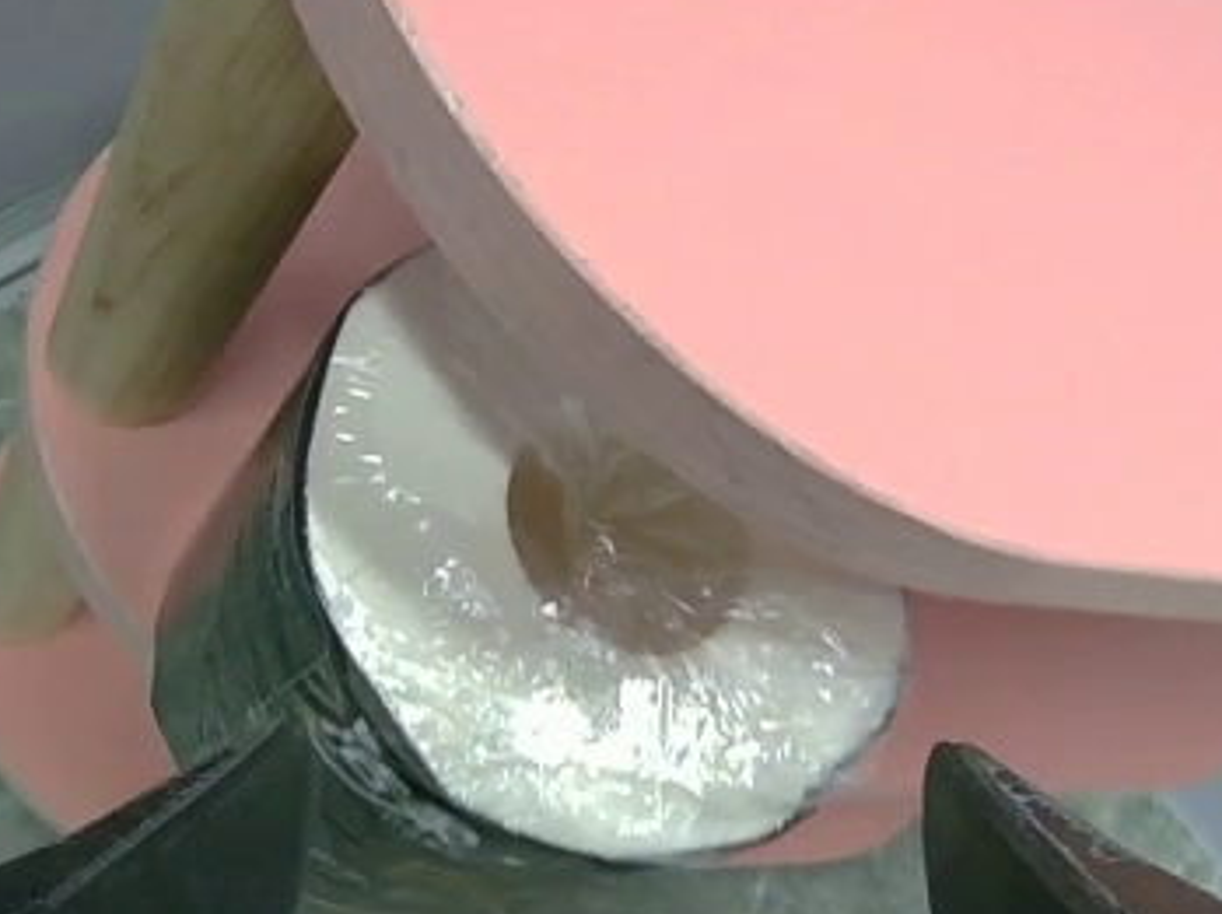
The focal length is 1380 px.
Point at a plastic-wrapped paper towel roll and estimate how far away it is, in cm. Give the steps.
Location: (607, 635)
Edges: (275, 482), (765, 839)
Size in the image = √((765 - 275)² + (839 - 482)²) = 606 px
True size ≈ 8.3 cm
Depth = focal length · true size / size in the image = 1380 · 8.3 / 606 = 18.9 cm
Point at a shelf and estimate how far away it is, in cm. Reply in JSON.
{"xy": [1129, 176], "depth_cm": 17.8}
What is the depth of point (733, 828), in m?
0.19
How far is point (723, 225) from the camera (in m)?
0.14
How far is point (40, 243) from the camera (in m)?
0.48
